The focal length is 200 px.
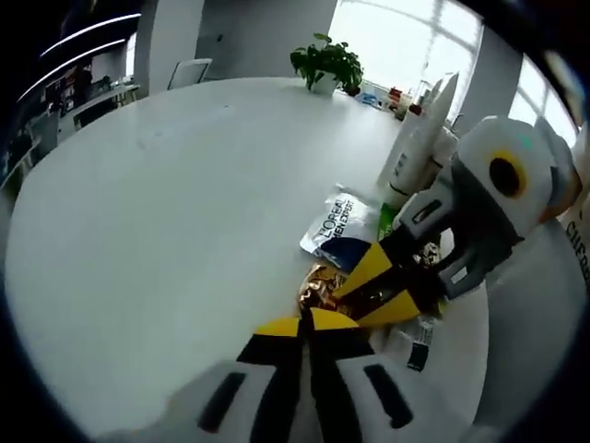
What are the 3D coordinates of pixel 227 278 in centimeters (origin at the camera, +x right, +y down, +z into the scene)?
(-5.2, 4.2, 13.0)

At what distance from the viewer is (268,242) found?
0.160m

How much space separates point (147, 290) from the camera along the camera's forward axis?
105 millimetres

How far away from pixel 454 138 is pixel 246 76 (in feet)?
9.908

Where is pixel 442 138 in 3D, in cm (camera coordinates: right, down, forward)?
(15.4, -8.8, 15.3)

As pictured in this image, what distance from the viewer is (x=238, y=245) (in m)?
0.151

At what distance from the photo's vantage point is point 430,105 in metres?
0.134

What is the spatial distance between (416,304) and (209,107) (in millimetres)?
547

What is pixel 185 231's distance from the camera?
14.9cm

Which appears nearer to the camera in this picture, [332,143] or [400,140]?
[400,140]

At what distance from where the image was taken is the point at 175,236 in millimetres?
143

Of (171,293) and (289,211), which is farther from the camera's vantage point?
(289,211)

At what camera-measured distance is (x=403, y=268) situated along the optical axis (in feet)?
0.377

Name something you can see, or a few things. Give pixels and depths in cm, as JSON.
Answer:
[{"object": "white worktop", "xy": [166, 231], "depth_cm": 14.4}]

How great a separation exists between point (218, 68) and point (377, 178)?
3348 mm

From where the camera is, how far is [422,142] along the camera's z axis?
0.158 meters

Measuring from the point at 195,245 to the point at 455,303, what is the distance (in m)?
0.263

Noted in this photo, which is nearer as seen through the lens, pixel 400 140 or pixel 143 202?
pixel 143 202
